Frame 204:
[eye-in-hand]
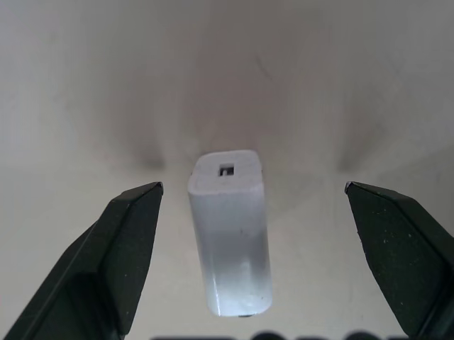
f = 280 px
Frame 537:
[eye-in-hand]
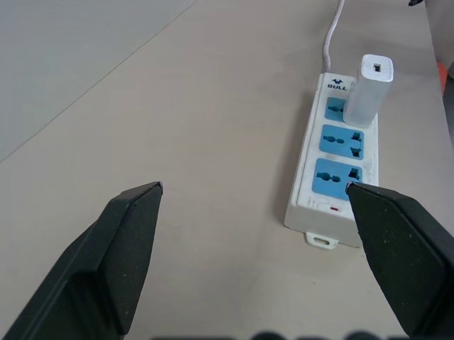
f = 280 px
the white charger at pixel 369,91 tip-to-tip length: 5.7 centimeters
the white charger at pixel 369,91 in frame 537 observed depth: 21.1 centimeters
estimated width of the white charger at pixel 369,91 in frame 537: 2.4 centimeters
